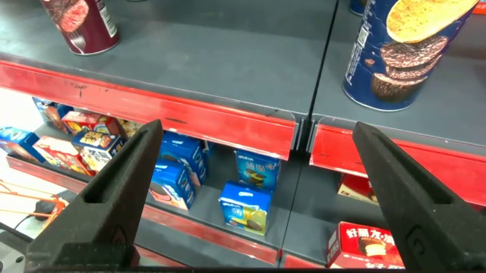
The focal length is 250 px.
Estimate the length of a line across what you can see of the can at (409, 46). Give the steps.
Actual span ~ 6.7 cm
Edges: (363, 16), (437, 64)
Span in pixels = sqrt((437 - 363)**2 + (64 - 16)**2) = 88 px
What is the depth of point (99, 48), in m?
0.33
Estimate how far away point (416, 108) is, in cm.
22.6
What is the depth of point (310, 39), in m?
0.32
